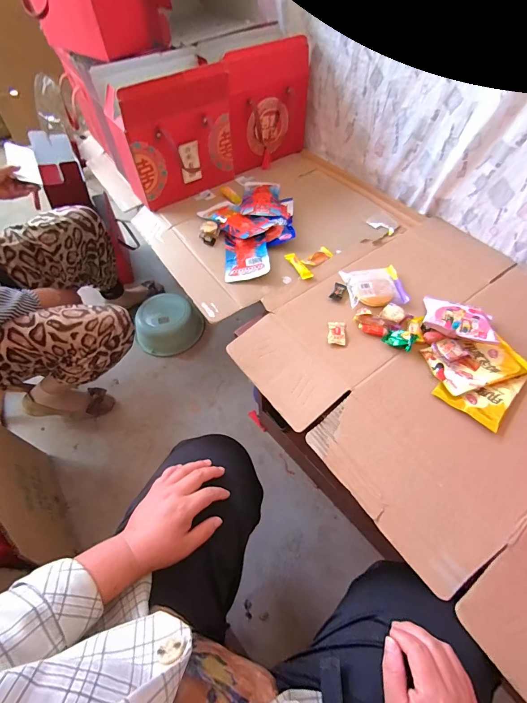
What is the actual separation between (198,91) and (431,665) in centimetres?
103.0

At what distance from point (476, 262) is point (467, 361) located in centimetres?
29.1

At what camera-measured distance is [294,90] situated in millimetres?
883

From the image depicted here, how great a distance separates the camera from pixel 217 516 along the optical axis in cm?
48.5

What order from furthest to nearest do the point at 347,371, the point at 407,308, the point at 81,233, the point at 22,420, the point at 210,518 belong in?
the point at 22,420
the point at 81,233
the point at 407,308
the point at 347,371
the point at 210,518

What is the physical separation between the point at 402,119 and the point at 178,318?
84.6 centimetres

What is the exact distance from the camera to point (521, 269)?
72.6cm

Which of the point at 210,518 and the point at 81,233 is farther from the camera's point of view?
the point at 81,233

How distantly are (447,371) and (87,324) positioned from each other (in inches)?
28.69

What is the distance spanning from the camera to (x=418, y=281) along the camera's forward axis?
71.1cm

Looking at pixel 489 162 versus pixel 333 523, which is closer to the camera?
pixel 489 162

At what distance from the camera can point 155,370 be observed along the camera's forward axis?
3.808 feet

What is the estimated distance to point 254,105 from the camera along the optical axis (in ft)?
2.781

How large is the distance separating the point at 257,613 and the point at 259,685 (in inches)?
18.61

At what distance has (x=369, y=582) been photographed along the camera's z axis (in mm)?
486

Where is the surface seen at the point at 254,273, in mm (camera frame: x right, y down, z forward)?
(-18, -166, 705)

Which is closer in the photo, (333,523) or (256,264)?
(256,264)

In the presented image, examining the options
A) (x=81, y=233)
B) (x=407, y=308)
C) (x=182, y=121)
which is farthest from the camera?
(x=81, y=233)

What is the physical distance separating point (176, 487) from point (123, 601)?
0.140 m

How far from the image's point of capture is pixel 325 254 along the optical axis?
0.747 meters

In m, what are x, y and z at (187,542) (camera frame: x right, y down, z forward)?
(-0.102, 0.255, 0.445)

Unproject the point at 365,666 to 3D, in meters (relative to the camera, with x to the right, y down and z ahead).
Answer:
(0.119, 0.369, 0.391)

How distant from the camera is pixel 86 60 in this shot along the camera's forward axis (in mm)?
781
